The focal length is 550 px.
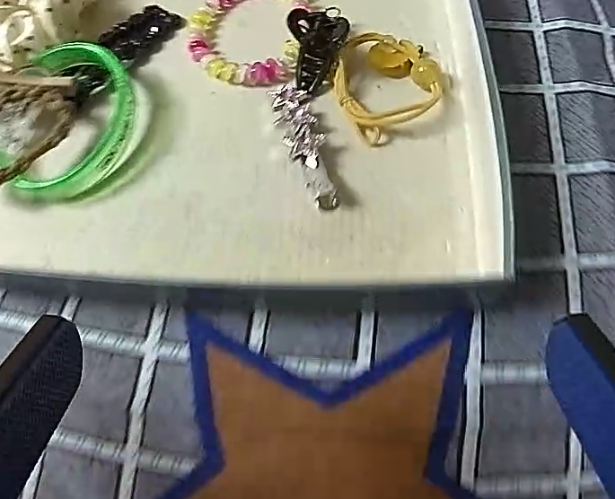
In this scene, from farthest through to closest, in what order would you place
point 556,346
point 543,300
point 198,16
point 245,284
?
point 198,16 > point 543,300 > point 245,284 > point 556,346

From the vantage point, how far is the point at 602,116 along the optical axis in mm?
222

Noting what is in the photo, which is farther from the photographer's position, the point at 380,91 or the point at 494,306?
the point at 380,91

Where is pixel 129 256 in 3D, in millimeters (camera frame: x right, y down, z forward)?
(-72, 4, 217)

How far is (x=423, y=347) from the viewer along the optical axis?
19.4 centimetres

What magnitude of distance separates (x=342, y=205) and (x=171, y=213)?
0.070 metres

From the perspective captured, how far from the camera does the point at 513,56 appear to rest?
24.3 centimetres

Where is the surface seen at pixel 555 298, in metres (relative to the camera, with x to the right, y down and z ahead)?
(0.093, 0.021, 0.195)

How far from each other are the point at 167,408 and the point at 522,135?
0.599 feet

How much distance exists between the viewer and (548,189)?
21.3cm

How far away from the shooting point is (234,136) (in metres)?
0.233

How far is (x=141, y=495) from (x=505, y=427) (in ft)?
0.427

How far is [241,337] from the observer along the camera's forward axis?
0.202 metres

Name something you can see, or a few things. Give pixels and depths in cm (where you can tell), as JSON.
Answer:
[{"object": "cream tray", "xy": [485, 91], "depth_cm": 20.3}, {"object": "black clip", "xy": [139, 32], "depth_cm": 26.1}, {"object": "yellow hair tie", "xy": [390, 82]}, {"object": "green bangle", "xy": [121, 135]}, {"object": "silver star clip", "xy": [305, 144], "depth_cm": 22.6}, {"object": "dotted cream scrunchie", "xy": [18, 1], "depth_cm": 25.5}]

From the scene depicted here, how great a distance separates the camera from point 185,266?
213 mm

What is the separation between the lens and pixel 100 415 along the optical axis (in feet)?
0.635

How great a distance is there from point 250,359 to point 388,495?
0.069 metres

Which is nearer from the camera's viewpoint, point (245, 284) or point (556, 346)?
point (556, 346)
